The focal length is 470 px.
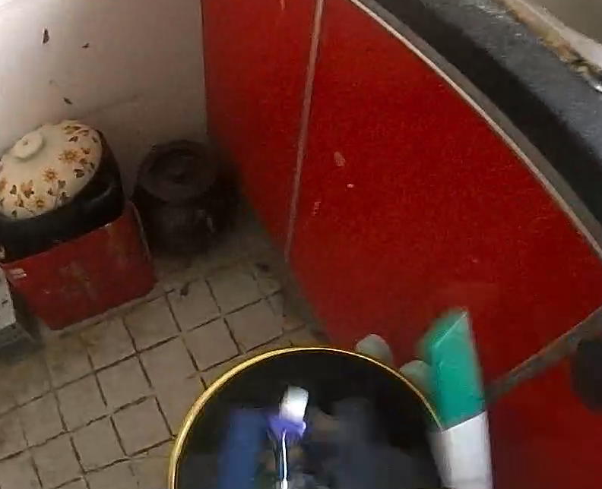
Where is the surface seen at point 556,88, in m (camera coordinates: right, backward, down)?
(0.145, -0.228, -0.093)

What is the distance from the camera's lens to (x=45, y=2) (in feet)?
2.044

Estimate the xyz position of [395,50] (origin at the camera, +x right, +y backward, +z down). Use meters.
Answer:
(0.079, -0.362, -0.165)

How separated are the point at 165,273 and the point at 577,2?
0.941 m

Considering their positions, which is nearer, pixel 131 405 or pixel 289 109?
pixel 289 109

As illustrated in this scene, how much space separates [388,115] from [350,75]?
2.62 inches

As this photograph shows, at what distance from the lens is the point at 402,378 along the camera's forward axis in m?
0.397

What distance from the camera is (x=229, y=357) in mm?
919

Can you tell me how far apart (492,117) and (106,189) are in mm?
655

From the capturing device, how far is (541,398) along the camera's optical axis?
0.348 meters

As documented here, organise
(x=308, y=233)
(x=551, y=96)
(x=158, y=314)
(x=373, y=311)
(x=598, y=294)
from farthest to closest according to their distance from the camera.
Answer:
(x=158, y=314), (x=308, y=233), (x=373, y=311), (x=598, y=294), (x=551, y=96)

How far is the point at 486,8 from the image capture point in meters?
0.270

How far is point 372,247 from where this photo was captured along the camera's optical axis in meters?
0.548

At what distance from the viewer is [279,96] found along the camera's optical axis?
63.0 centimetres

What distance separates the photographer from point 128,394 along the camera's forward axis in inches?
33.59

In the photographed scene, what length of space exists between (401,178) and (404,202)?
0.026 metres

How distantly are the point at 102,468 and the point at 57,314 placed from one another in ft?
1.072

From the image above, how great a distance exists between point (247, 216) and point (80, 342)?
486mm

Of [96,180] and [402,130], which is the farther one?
[96,180]

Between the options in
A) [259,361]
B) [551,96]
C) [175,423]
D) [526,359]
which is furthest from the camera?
[175,423]

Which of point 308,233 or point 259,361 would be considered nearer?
point 259,361

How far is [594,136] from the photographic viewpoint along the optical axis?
20.8 cm

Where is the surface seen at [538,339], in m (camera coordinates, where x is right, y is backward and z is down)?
(0.192, -0.334, 0.072)
